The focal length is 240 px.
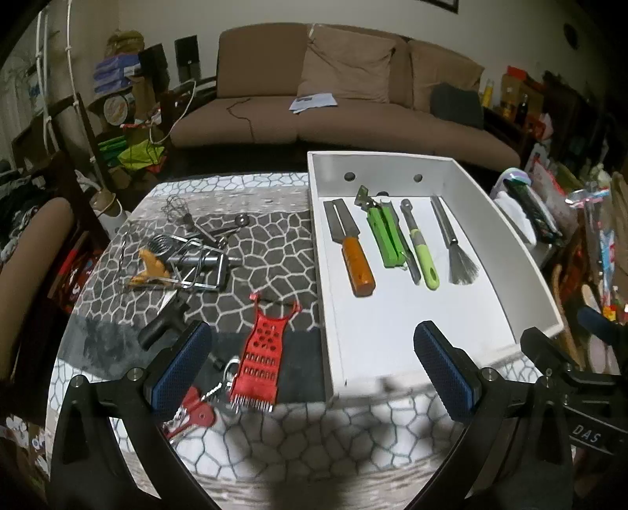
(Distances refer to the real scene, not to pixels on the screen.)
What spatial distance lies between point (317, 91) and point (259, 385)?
54.57 inches

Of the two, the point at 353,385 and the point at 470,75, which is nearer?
the point at 353,385

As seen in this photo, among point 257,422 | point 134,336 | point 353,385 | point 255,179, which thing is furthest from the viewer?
point 255,179

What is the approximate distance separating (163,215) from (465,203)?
61.8 cm

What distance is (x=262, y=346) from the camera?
272 millimetres

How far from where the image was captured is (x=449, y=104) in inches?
42.18

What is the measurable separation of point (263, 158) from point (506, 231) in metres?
0.943

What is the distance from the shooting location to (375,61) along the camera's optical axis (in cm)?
102.1

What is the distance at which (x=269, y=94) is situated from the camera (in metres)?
1.201

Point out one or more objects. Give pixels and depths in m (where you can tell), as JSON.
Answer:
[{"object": "metal brush", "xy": [455, 243], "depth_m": 0.379}, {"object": "brown sofa", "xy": [353, 117], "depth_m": 0.909}, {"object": "green can opener", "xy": [387, 235], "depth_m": 0.384}, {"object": "green-handled peeler", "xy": [422, 246], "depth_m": 0.380}, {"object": "white rectangular container", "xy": [526, 270]}, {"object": "red corkscrew", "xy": [196, 411], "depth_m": 0.210}]

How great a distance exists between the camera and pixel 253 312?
1.018ft

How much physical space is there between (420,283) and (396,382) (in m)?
0.216

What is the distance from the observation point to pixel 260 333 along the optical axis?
284 millimetres

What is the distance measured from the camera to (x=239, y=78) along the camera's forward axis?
1154mm

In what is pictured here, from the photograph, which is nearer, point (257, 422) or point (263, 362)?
point (257, 422)

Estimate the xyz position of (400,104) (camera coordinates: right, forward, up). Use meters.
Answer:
(0.533, 1.195, 0.899)

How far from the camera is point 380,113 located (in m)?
0.996

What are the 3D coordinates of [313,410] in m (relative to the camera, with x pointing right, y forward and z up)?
(0.001, 0.227, -0.174)
